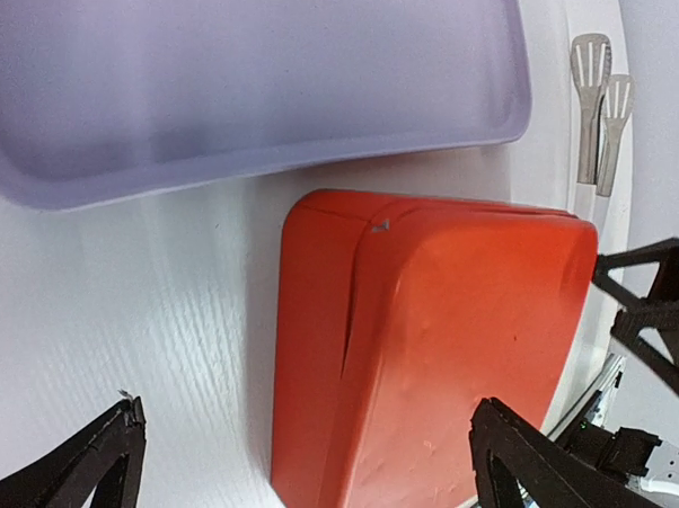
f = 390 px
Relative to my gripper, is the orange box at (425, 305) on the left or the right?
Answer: Right, judging by the image.
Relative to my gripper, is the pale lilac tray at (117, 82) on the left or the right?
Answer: Left, judging by the image.
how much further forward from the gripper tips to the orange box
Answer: 3.7 cm or so.
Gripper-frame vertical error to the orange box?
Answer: 1.4 cm up in the tool frame.
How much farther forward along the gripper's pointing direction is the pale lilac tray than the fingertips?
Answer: 7.1 cm along the approach axis.
